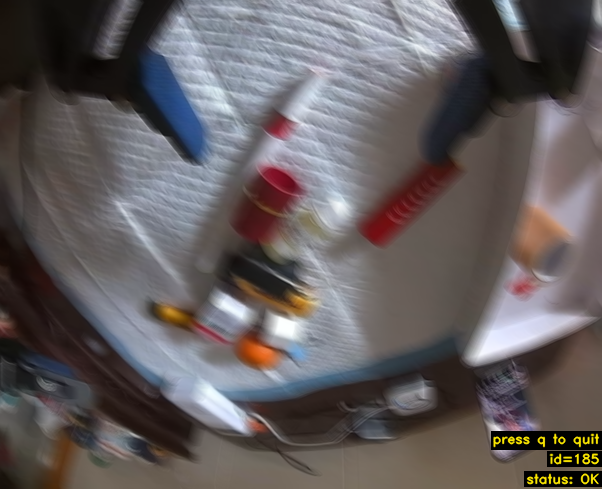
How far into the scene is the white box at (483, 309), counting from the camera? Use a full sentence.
The distance from the camera to the white box at (483, 309) comes out to 18.2 cm.
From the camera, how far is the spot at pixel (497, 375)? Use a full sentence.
The spot at pixel (497, 375) sits 26.9 cm from the camera.
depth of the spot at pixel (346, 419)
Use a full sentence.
Looking through the camera, the spot at pixel (346, 419) is about 38.2 cm away.
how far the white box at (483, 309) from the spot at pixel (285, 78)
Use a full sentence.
Measured point to point, the white box at (483, 309) and the spot at pixel (285, 78) are 23.4 cm apart.
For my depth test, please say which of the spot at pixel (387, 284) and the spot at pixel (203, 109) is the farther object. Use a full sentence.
Given the spot at pixel (387, 284) and the spot at pixel (203, 109), the farther one from the lens is the spot at pixel (387, 284).
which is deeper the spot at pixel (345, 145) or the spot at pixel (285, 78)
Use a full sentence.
As for the spot at pixel (345, 145) and the spot at pixel (285, 78), the farther away is the spot at pixel (345, 145).
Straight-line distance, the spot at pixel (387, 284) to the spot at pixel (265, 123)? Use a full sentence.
The real-world distance between the spot at pixel (387, 284) and the spot at pixel (265, 123) is approximately 15.4 cm.
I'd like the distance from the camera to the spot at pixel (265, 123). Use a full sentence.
From the lens, the spot at pixel (265, 123) is about 14.6 cm away.
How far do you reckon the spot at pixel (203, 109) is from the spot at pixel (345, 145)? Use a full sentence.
The spot at pixel (345, 145) lies at a distance from the spot at pixel (203, 109) of about 9.3 cm.
